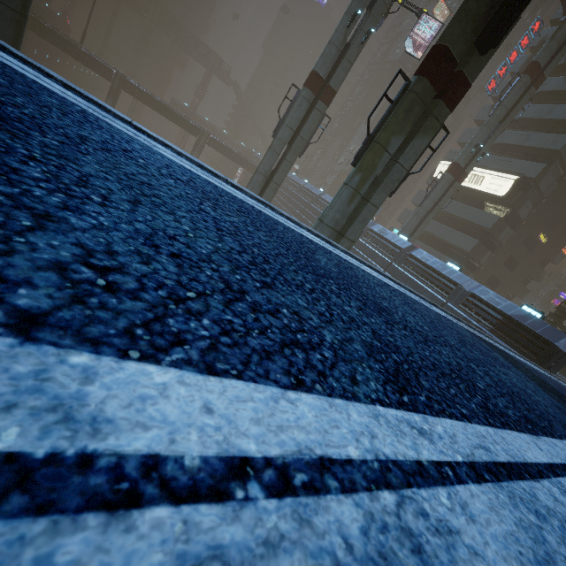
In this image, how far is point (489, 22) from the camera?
31.7 feet

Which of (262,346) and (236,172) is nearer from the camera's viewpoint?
(262,346)

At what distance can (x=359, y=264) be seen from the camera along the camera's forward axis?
462 centimetres

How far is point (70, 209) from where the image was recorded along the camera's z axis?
90 cm

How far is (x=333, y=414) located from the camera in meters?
0.78

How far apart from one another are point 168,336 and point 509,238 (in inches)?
1610

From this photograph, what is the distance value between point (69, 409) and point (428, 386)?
1519mm

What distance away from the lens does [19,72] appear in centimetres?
217

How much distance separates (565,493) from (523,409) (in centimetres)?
127

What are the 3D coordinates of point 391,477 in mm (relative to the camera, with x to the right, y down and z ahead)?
(267, 479, 699)

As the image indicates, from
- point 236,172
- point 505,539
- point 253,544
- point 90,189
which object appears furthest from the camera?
point 236,172

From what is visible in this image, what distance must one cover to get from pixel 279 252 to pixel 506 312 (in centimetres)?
2004

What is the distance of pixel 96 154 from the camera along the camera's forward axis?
1.53 m

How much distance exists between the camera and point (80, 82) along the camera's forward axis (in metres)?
70.6

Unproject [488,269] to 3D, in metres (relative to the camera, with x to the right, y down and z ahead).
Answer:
(24.57, -1.64, 33.81)

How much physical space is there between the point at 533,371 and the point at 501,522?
8.49 meters

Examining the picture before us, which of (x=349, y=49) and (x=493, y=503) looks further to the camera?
(x=349, y=49)

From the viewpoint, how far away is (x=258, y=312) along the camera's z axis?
1043 mm

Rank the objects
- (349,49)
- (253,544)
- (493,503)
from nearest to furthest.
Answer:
1. (253,544)
2. (493,503)
3. (349,49)

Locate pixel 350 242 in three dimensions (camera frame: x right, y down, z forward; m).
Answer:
(3.06, -1.82, 12.78)

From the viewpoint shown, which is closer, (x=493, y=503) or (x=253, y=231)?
(x=493, y=503)

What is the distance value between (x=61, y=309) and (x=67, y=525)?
0.38 m

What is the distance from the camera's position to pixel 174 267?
97 centimetres
